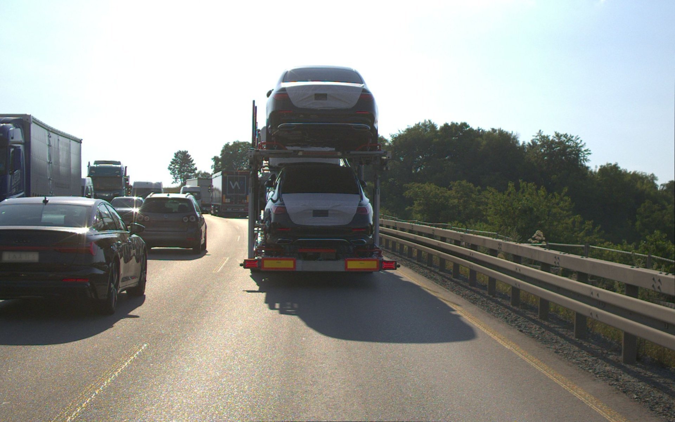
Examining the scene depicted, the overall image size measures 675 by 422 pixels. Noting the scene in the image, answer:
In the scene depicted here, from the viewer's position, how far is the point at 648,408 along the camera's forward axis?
29.2ft

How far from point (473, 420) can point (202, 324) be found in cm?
637

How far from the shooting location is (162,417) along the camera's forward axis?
8232 millimetres

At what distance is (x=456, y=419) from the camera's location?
8.37 meters

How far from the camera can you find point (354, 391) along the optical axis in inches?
369

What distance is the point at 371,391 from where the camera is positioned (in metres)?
9.51

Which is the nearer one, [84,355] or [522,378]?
[522,378]

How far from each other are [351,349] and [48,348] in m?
2.97

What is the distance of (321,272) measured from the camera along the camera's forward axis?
19470 mm

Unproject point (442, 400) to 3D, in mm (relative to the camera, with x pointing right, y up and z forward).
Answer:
(806, -1442, 9032)

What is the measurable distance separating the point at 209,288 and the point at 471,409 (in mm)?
11336

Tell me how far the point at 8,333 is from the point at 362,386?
192 inches

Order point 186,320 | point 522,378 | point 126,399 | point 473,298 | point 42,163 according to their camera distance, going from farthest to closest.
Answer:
point 42,163, point 473,298, point 186,320, point 522,378, point 126,399

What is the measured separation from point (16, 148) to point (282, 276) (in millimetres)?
21376

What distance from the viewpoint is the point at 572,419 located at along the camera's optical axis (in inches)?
329

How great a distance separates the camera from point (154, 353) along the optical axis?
1146cm

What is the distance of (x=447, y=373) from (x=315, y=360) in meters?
1.35

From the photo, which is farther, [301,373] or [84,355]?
[84,355]

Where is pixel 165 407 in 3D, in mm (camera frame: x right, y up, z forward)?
(-1213, -1422, 8607)

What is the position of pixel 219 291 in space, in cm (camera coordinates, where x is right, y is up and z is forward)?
(-182, -131, 1888)

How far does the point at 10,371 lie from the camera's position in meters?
10.1

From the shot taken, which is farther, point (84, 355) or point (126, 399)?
point (84, 355)

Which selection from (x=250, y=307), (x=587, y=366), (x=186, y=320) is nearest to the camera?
(x=587, y=366)
